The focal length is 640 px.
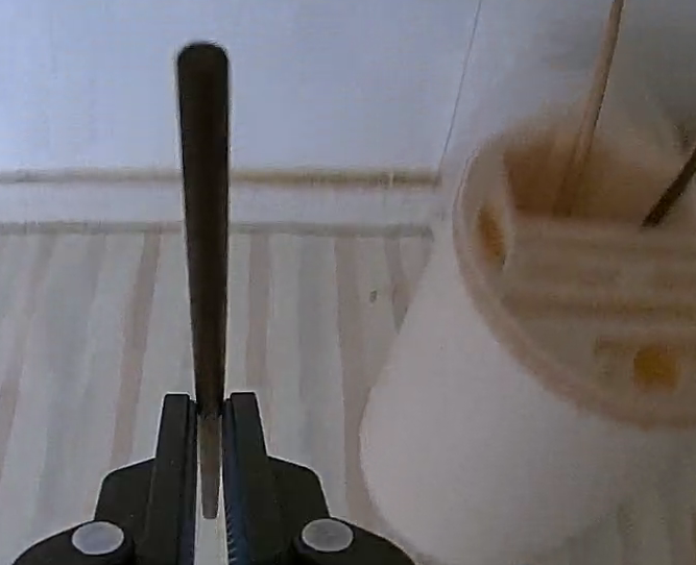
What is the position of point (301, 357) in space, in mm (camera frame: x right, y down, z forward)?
(-30, 49, 417)

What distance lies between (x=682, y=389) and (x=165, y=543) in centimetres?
18.4

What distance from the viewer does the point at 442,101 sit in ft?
1.333

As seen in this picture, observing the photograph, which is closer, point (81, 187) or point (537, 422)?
point (537, 422)

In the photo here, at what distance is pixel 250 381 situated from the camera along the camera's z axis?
402 millimetres

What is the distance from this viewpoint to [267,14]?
0.342m

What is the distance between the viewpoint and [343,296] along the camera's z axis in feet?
1.473

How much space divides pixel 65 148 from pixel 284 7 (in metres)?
0.190

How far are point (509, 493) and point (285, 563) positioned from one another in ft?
0.668

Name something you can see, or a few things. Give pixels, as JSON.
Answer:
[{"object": "dark chopstick", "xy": [204, 202]}]

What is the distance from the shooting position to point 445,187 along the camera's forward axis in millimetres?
456

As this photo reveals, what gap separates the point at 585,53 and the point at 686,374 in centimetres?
25.2

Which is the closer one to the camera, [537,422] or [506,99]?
[537,422]

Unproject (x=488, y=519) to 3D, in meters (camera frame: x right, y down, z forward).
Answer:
(0.070, 0.110, 0.282)

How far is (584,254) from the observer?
223 millimetres

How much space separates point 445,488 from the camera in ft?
0.933

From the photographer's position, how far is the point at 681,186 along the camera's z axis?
256 mm

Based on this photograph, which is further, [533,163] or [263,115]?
[263,115]
